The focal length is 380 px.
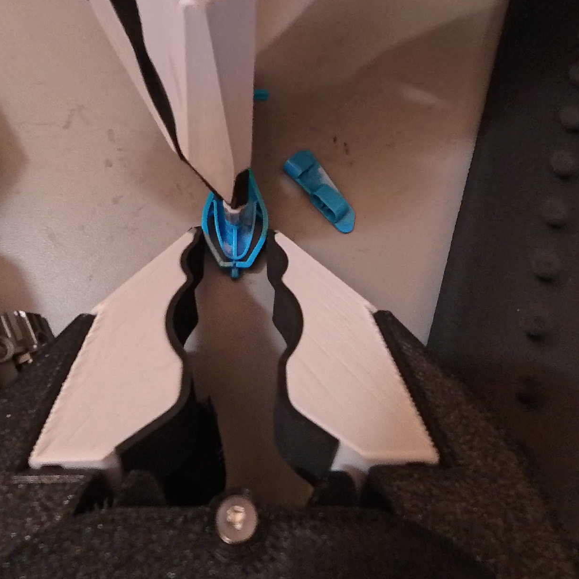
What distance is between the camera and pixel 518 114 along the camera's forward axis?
168mm

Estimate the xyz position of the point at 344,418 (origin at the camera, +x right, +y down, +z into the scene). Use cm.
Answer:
(0.9, 2.3, 7.2)

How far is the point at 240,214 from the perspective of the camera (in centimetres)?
13.8

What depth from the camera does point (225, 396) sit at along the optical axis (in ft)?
0.461

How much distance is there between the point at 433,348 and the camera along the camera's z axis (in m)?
0.153

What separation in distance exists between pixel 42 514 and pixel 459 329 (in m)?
0.136

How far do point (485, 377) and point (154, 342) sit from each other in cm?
11.2

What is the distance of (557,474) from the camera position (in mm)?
134

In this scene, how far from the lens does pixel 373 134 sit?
0.567 ft

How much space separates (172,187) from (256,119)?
0.049 m

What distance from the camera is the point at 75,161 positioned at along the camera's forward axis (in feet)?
0.485

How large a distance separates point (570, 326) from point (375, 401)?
0.106 m

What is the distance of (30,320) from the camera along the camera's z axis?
10.6 cm

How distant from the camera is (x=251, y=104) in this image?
92 mm

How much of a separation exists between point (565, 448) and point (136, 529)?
0.138 m

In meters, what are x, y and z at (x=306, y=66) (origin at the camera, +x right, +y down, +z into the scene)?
(0.006, -0.103, 0.174)

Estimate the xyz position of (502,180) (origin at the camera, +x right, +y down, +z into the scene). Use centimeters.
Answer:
(8.2, -4.3, 16.1)
